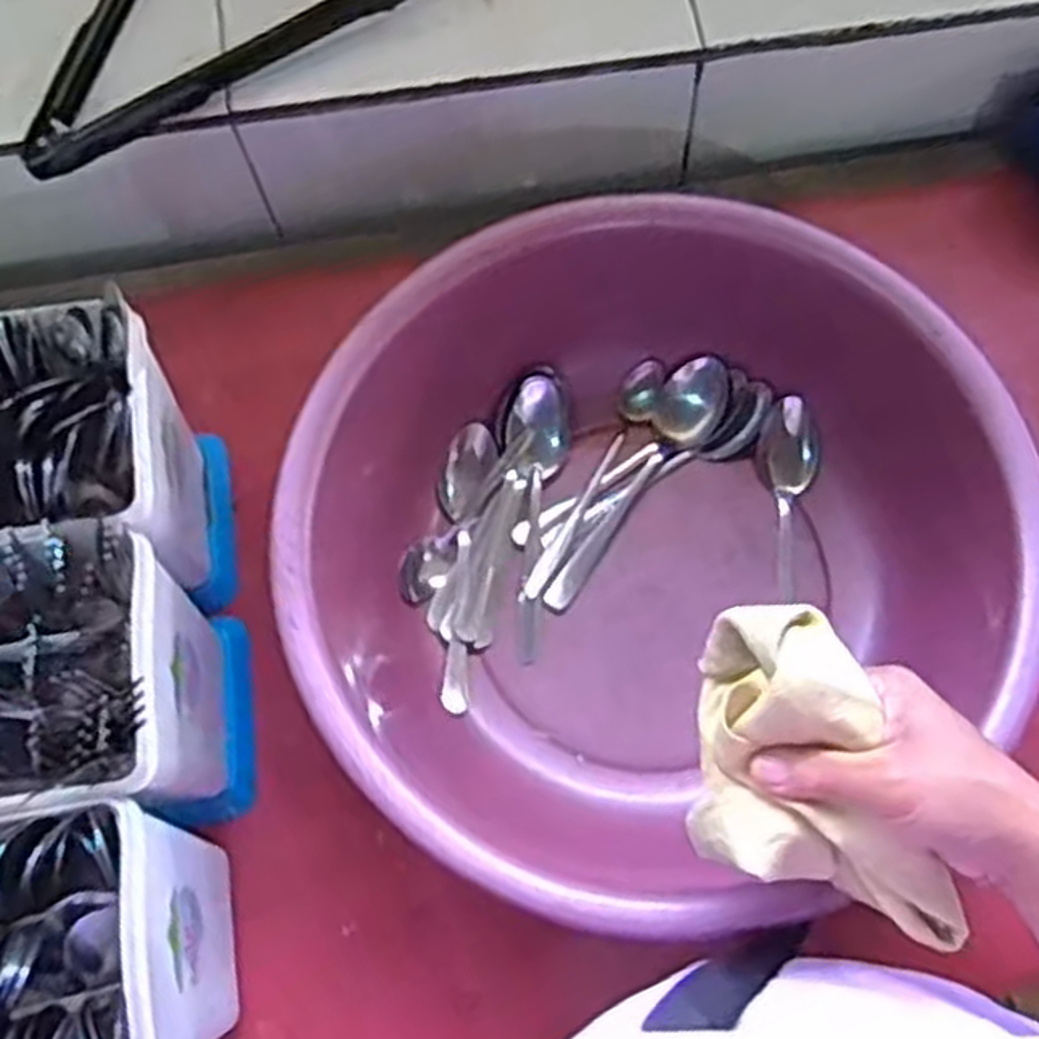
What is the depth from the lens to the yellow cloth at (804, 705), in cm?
43.5
